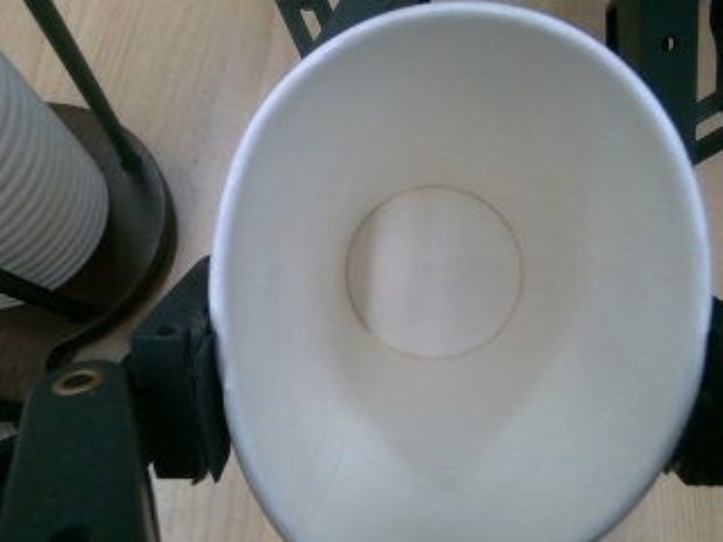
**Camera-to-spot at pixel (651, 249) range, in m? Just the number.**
0.069

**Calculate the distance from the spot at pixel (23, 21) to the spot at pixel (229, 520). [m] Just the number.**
0.248

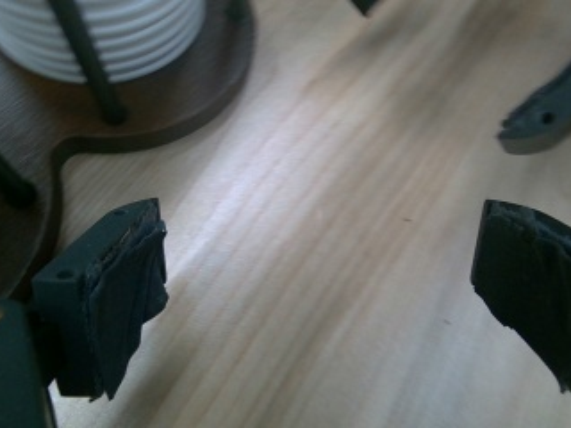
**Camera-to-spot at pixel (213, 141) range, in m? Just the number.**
0.144

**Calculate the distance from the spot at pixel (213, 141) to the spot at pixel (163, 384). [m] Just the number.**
0.083

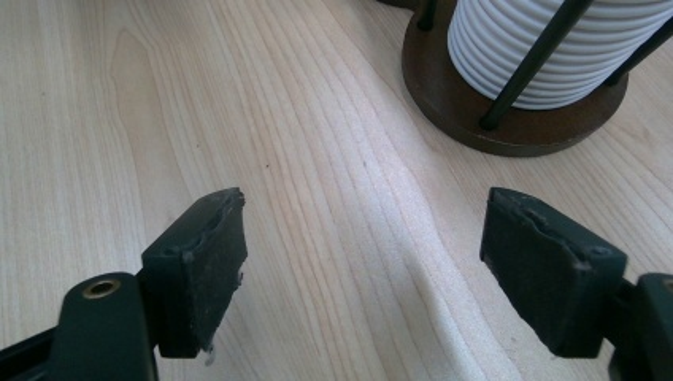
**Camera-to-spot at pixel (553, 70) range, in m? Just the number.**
0.135

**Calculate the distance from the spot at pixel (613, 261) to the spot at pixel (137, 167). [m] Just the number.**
0.186

